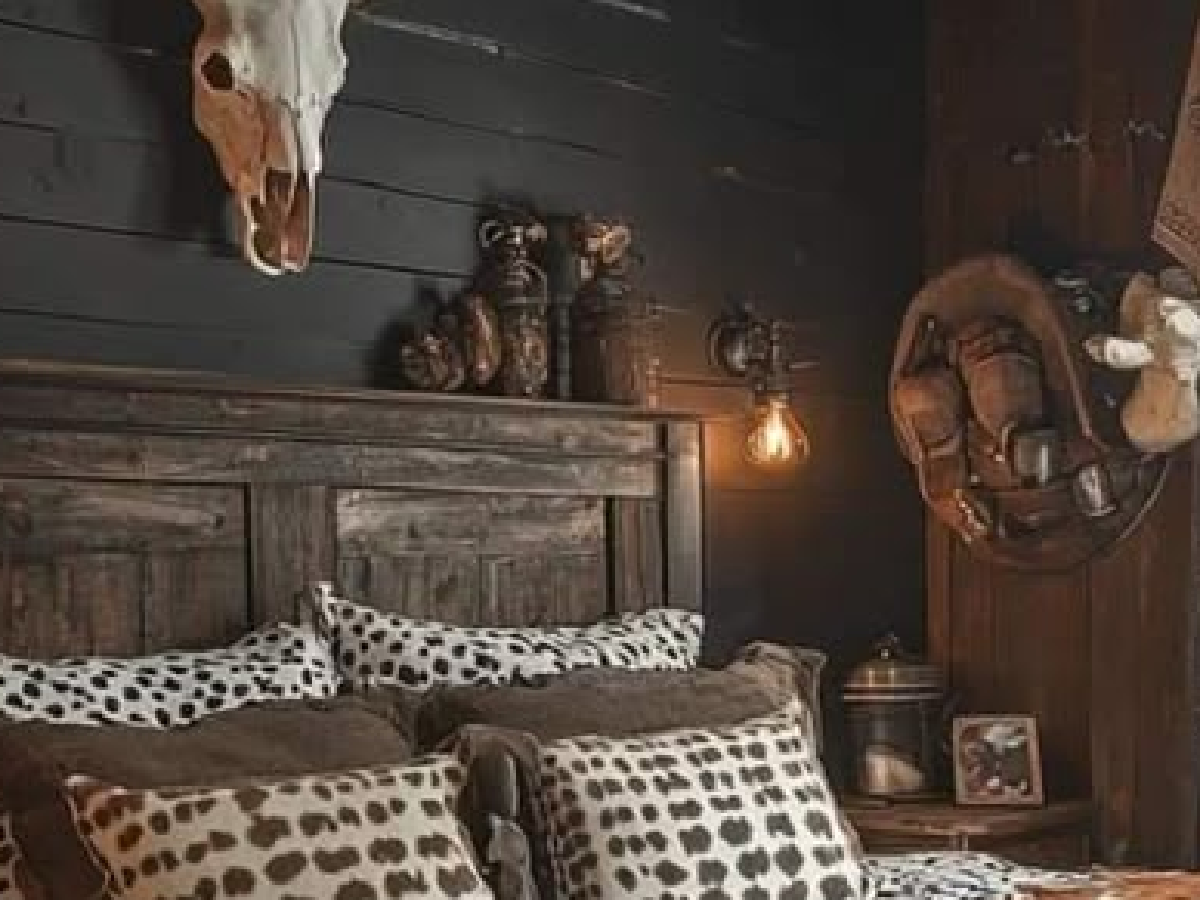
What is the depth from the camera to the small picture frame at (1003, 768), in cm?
394.3
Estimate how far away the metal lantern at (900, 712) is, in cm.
398.0
